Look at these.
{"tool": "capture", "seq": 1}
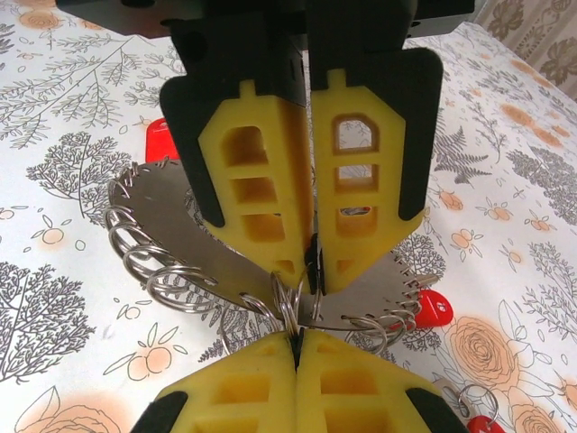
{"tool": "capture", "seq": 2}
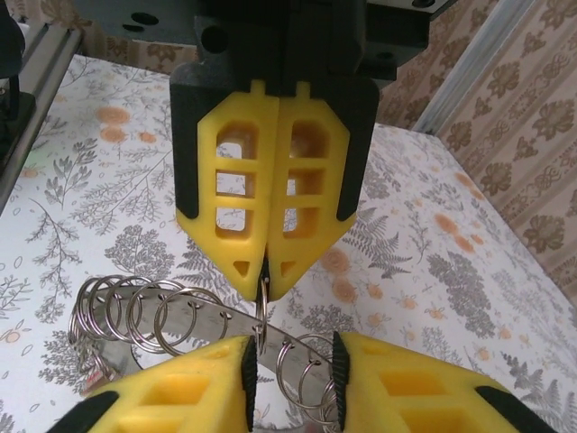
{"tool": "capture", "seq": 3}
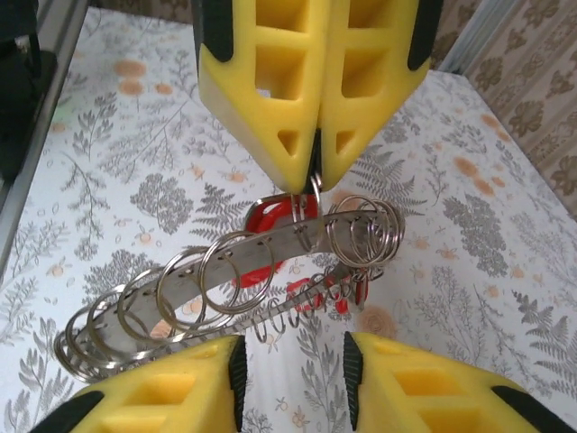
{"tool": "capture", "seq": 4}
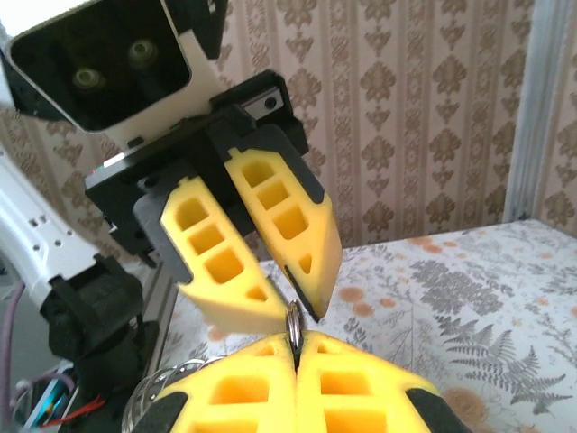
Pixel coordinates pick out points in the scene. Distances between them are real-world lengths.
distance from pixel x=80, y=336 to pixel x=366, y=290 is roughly 37.8 centimeters
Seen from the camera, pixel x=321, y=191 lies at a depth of 12.6 centimeters.
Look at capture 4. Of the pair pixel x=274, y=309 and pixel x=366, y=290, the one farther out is pixel x=366, y=290.
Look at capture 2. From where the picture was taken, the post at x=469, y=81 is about 75.1 centimeters away.
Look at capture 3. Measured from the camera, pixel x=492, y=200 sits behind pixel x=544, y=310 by 9.8 centimeters.
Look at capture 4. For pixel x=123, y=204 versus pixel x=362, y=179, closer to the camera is pixel x=123, y=204.
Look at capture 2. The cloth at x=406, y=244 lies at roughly 47.3 centimeters from the camera.
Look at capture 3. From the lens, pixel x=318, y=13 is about 7.0 centimeters away.
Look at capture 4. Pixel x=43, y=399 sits 40.4 centimeters from the camera.
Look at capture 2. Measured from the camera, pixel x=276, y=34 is 8.5 centimeters away.
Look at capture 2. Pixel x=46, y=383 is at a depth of 23.2 centimeters.
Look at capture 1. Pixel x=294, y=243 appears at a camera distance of 9.4 centimeters.
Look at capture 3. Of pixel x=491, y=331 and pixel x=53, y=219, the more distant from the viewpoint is pixel x=491, y=331.
